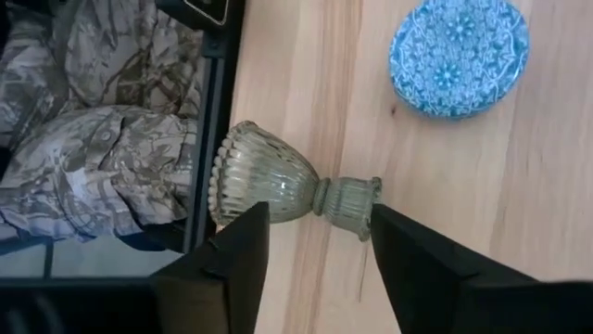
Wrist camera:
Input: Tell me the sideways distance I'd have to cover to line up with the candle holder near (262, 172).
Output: 0.029 metres left
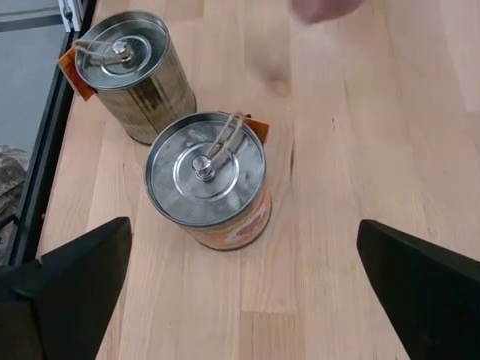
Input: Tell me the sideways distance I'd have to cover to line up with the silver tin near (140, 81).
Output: 0.066 metres left
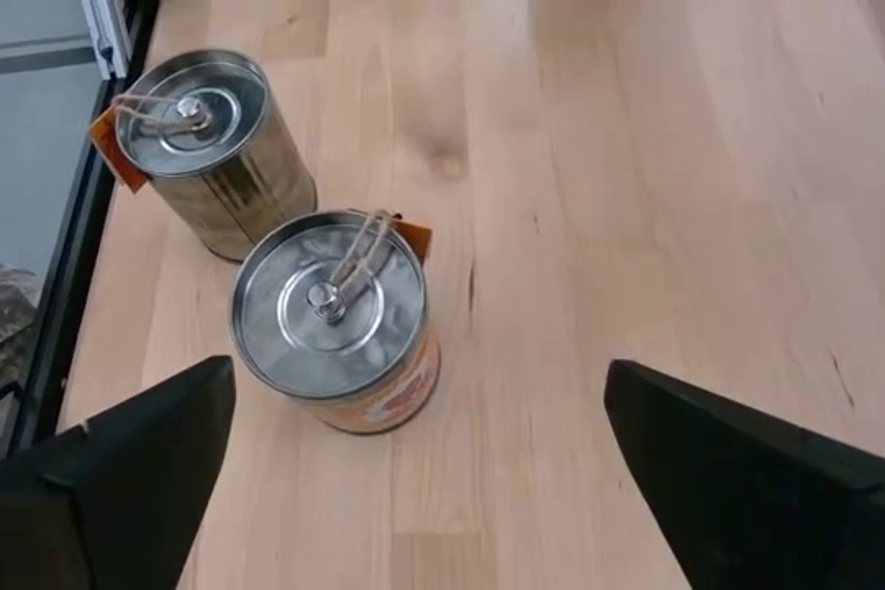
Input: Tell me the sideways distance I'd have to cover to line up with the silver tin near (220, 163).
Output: 0.080 metres left
